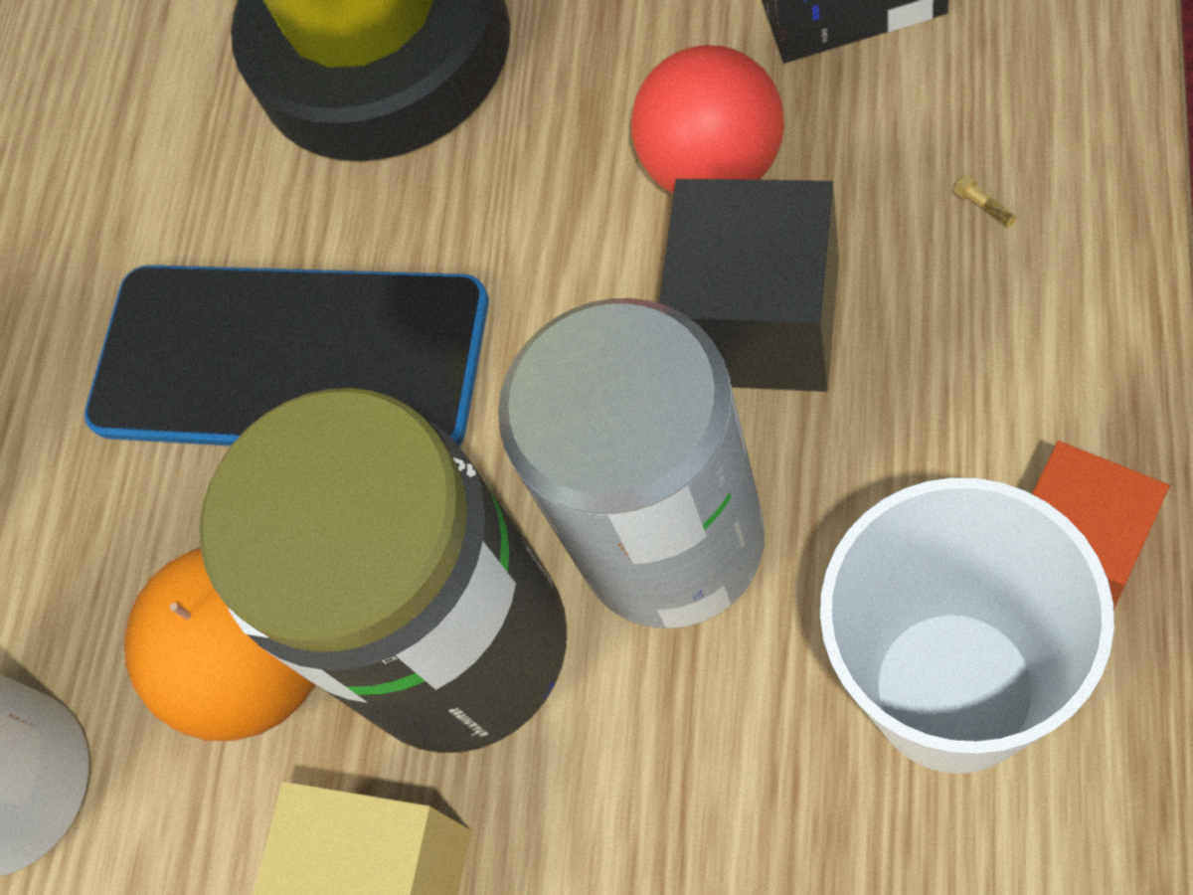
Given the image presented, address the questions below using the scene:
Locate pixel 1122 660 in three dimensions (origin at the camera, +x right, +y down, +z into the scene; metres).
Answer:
(0.169, 0.069, 0.480)

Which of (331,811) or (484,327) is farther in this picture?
(484,327)

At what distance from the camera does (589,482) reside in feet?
1.329

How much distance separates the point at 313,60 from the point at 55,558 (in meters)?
0.218

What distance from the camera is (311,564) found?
0.393m

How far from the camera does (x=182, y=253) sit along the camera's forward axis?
612 mm

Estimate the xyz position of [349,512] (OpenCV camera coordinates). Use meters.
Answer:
(-0.066, 0.017, 0.397)

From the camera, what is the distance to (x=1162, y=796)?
0.462 m

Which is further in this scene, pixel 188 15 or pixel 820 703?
pixel 188 15

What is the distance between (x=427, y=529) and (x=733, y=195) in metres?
0.185

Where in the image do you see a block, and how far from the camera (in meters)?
[758,275], 0.497 meters

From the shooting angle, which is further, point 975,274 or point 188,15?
point 188,15

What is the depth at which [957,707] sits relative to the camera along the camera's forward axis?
18.90 inches

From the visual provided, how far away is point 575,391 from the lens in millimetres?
417

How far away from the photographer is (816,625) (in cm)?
50.3

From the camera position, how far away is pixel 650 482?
1.318 feet

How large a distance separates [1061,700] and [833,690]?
9.5 centimetres

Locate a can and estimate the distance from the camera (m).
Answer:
[636, 458], 0.405 m

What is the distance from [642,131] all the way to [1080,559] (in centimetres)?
22.9
